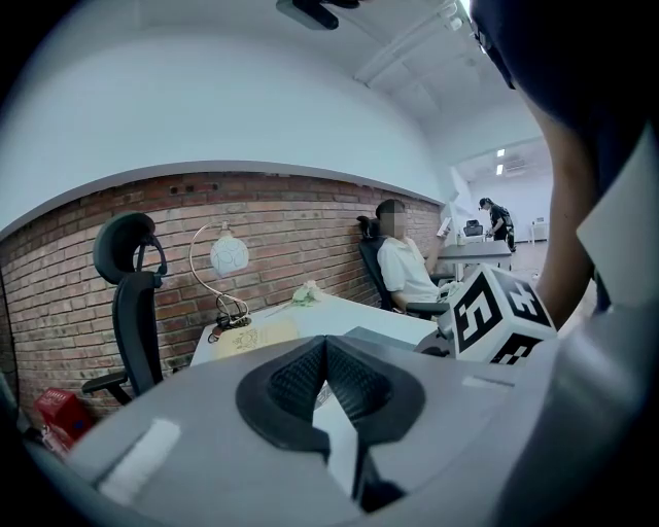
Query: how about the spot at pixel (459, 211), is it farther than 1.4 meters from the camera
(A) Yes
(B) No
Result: (A) Yes
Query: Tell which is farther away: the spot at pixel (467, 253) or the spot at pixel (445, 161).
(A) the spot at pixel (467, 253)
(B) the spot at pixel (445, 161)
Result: (B) the spot at pixel (445, 161)
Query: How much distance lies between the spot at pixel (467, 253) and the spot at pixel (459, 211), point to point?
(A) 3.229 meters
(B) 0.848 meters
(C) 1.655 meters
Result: (A) 3.229 meters
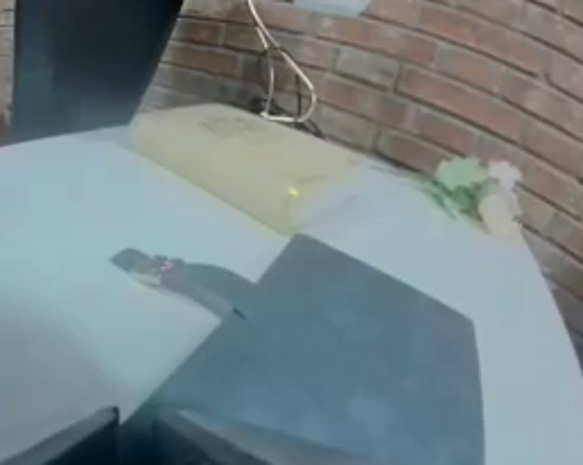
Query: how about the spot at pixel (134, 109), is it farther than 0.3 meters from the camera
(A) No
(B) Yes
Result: (B) Yes
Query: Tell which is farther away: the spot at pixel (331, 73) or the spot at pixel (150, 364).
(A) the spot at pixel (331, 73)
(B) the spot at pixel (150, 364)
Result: (A) the spot at pixel (331, 73)
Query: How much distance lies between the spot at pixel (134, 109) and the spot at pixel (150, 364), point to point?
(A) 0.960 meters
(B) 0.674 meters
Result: (B) 0.674 meters
